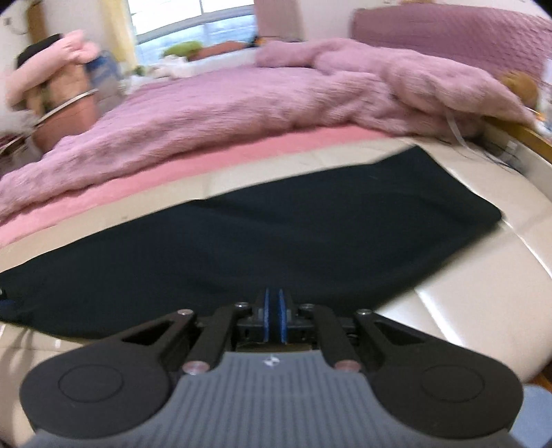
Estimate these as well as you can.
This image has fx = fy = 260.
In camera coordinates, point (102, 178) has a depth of 48.1 cm.
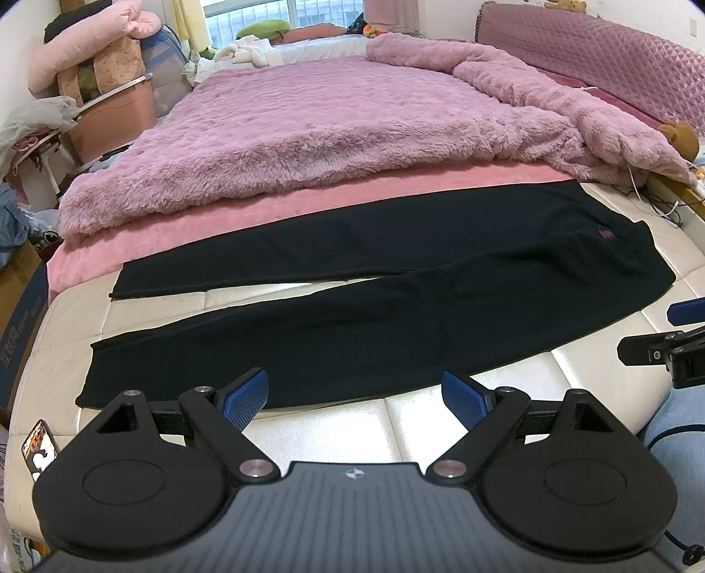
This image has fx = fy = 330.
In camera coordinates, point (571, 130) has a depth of 58.1 cm.
